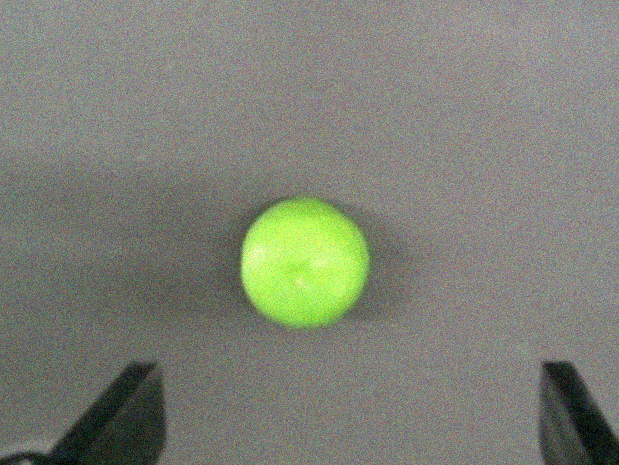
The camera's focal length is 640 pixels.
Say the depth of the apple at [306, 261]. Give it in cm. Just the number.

36.2

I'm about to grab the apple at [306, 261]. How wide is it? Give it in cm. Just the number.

7.8

